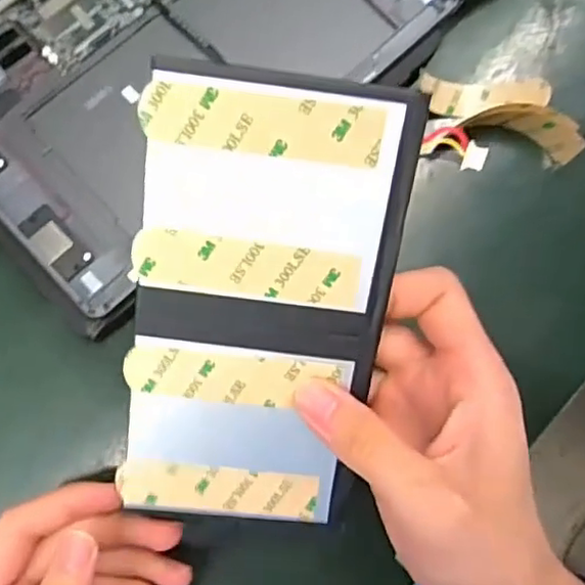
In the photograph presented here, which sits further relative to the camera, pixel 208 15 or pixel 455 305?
pixel 208 15

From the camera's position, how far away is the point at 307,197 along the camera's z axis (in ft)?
0.735

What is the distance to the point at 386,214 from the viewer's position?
0.228m

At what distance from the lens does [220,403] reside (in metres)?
0.247

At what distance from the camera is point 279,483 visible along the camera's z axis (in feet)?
0.856

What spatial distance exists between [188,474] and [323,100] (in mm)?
150

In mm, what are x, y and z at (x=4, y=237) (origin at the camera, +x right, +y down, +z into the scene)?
(-140, -26, 312)

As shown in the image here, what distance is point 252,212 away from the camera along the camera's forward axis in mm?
224

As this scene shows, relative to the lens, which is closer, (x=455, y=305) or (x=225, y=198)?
(x=225, y=198)

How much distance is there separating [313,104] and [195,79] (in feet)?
0.127

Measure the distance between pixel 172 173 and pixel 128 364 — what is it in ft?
0.240

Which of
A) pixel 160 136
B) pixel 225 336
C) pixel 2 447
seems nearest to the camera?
pixel 160 136

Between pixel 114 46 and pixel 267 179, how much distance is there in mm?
164

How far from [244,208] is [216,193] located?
1.1 cm

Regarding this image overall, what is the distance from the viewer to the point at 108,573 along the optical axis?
28.6cm

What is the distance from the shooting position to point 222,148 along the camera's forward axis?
216mm

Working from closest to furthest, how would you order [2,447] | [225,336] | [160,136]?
[160,136]
[225,336]
[2,447]

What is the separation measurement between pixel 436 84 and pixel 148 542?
0.276 meters

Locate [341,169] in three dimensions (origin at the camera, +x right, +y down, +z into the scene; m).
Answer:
(0.016, -0.041, 0.221)

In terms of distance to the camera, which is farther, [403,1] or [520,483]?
[403,1]

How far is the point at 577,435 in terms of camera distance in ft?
3.398

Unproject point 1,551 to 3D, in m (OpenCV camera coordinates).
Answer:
(-0.115, 0.102, 0.253)

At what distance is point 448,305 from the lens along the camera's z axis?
0.823ft
